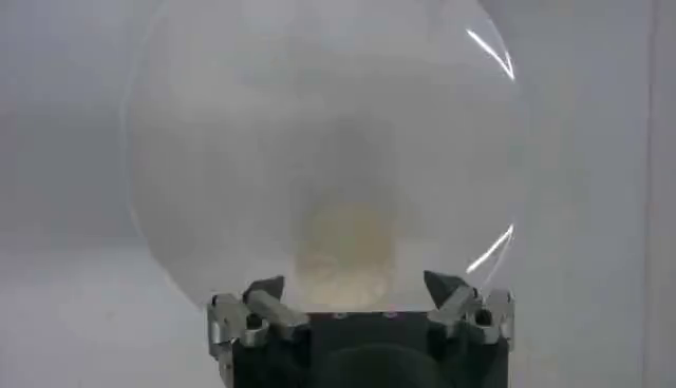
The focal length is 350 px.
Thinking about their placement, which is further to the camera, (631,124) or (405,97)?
(631,124)

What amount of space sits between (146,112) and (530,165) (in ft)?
1.061

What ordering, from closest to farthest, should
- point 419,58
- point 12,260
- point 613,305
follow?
point 12,260 → point 419,58 → point 613,305

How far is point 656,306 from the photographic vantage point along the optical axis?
1.204 ft

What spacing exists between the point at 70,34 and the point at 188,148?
0.350 ft

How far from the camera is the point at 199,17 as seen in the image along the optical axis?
23.1 centimetres

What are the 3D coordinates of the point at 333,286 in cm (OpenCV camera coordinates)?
(-0.6, 6.8, 27.0)

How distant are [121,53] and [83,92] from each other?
0.037m

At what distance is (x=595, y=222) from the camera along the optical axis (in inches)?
13.61

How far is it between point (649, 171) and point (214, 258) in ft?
1.455

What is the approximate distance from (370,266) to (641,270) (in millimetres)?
313

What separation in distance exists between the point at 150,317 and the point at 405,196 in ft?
0.693

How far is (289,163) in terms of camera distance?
0.859 ft

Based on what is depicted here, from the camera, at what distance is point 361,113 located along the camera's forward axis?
0.906 ft

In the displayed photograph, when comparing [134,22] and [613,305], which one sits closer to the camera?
[134,22]

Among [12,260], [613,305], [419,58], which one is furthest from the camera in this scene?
[613,305]

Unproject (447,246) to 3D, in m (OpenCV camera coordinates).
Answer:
(0.093, 0.041, 0.298)

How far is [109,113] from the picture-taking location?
0.767 ft

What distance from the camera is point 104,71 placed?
0.763 ft

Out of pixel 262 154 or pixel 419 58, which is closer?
pixel 262 154

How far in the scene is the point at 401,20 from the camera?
277mm

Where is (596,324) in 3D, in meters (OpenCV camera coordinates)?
(0.261, 0.128, 0.347)

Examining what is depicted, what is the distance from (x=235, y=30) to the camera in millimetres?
243
